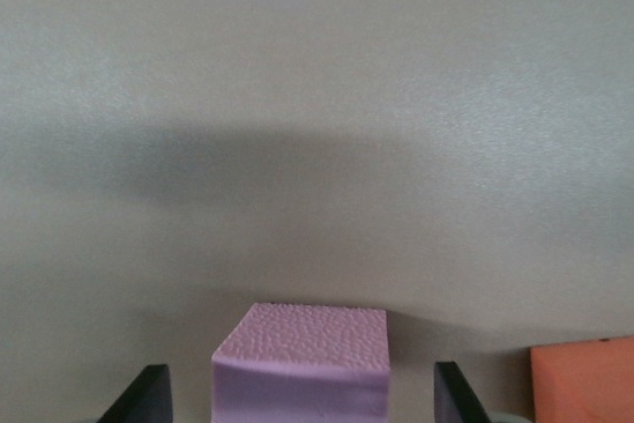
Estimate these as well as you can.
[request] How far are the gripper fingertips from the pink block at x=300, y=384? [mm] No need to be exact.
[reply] 18 mm
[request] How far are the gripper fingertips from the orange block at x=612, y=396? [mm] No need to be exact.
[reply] 112 mm
